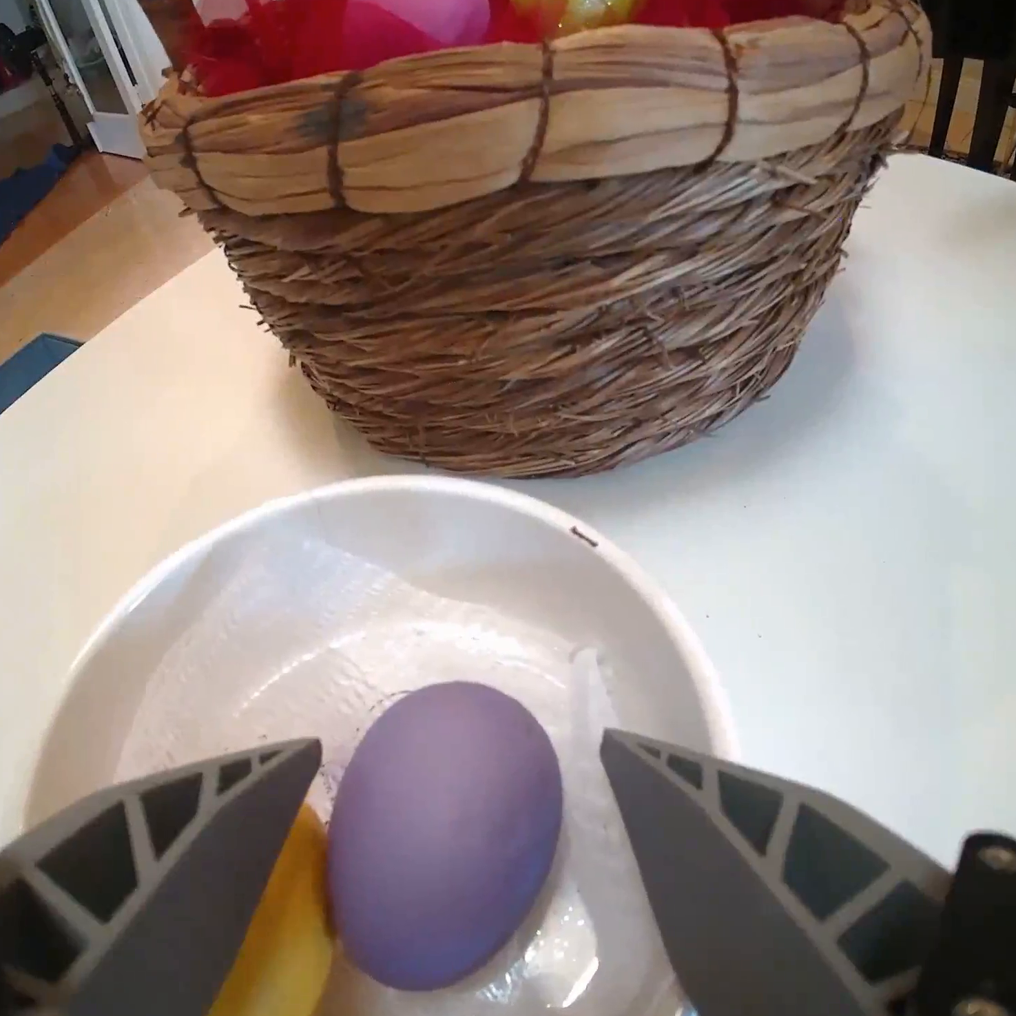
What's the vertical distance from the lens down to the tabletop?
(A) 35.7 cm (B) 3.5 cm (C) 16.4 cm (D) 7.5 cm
C

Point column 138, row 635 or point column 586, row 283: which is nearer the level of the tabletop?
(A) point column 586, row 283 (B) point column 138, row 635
B

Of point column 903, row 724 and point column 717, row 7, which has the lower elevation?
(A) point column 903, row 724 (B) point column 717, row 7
A

